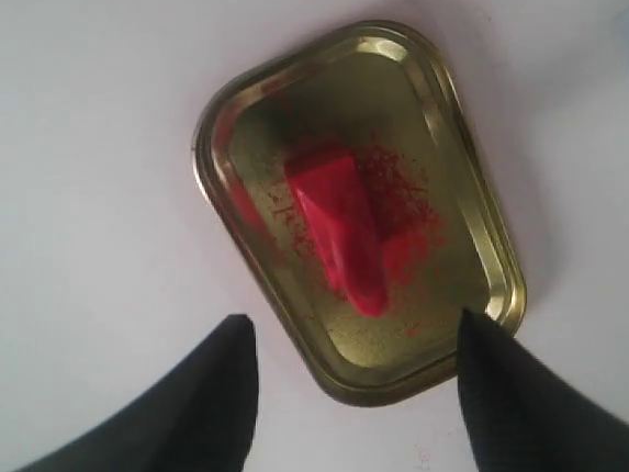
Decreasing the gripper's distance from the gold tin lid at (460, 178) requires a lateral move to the right.
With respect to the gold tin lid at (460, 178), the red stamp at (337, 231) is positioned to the left in the frame.
